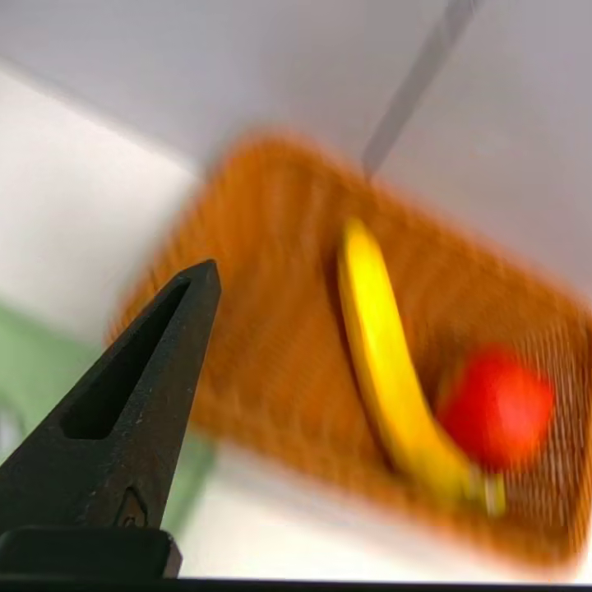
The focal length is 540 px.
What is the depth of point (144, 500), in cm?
7.9
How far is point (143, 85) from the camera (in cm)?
36.3
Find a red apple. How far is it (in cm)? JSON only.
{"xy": [497, 401], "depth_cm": 32.1}
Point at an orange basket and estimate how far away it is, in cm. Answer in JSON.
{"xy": [278, 405], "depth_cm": 35.1}
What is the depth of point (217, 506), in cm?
32.2
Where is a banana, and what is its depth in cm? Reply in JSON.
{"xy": [427, 457], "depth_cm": 32.1}
